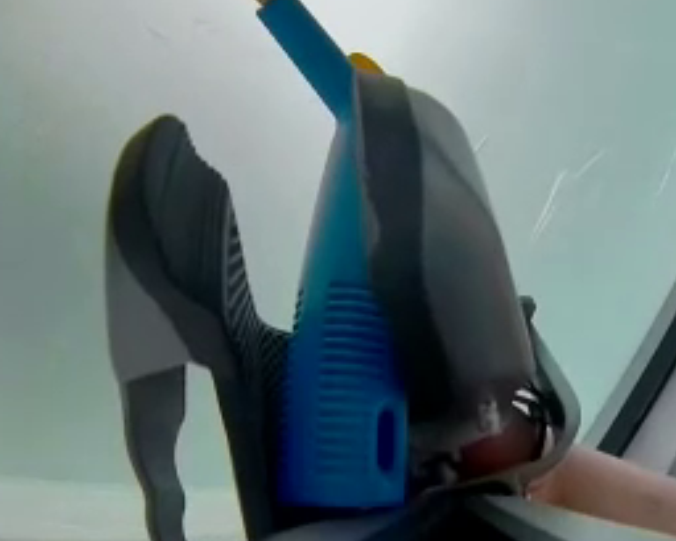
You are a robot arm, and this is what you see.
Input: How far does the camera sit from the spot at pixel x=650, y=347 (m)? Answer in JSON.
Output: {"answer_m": 1.040}
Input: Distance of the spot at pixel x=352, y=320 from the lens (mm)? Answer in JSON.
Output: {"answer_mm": 82}
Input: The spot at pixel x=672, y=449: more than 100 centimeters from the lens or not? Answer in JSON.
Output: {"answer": true}
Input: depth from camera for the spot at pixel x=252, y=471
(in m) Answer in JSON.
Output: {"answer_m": 0.075}
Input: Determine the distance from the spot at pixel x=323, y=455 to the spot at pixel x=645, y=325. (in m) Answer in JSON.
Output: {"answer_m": 1.396}
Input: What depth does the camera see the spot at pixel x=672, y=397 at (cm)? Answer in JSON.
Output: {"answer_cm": 152.1}
